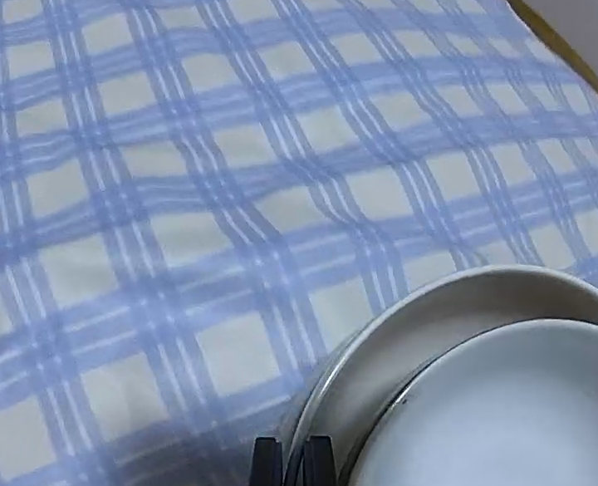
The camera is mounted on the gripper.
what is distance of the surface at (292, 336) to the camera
about 21.2 cm
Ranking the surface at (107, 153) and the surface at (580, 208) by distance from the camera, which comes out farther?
the surface at (580, 208)
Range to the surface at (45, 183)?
about 23.1 cm
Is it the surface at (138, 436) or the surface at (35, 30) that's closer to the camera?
the surface at (138, 436)
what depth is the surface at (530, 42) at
about 40.8 cm
